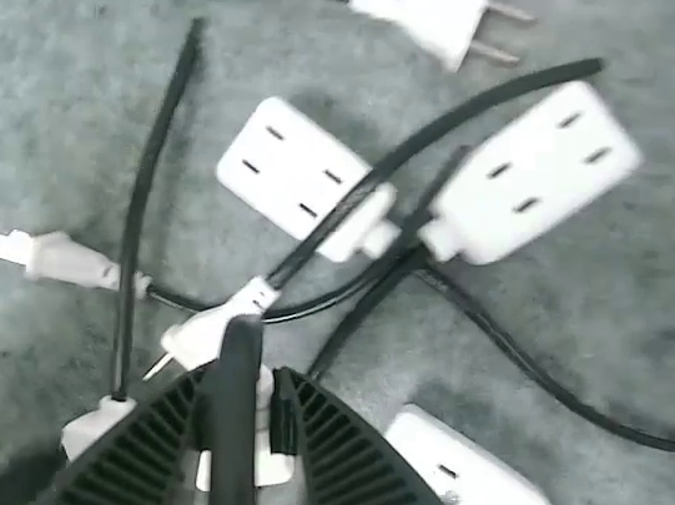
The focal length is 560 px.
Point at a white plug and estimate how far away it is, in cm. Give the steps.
Position in the image: (565, 153)
Endpoints: (490, 139), (553, 226)
Apparent span = √((553 - 490)² + (226 - 139)²) = 107 px
Physical span ≈ 2.9 cm
Depth = focal length · physical span / apparent span = 560 · 2.9 / 107 = 15.2 cm
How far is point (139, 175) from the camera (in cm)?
19.2
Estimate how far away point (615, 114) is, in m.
0.167
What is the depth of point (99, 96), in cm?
20.1
